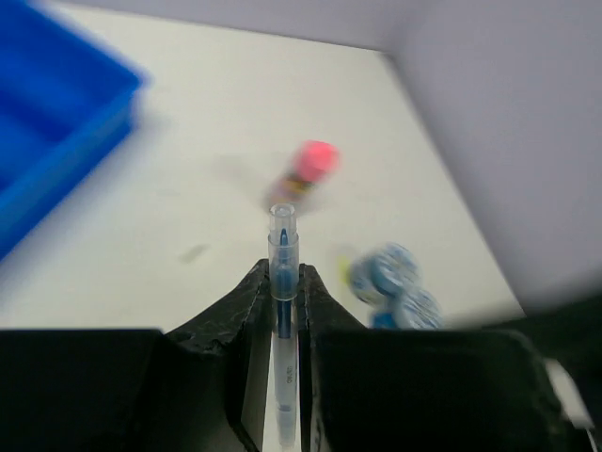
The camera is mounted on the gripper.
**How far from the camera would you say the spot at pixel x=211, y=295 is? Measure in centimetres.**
42.1 cm

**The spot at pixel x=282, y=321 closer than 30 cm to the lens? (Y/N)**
Y

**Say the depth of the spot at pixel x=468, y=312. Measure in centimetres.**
60.3 cm

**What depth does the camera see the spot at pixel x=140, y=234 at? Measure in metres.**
0.413 m

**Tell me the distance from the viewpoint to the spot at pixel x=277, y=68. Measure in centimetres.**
64.8 cm

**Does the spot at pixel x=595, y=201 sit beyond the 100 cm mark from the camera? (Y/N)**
N

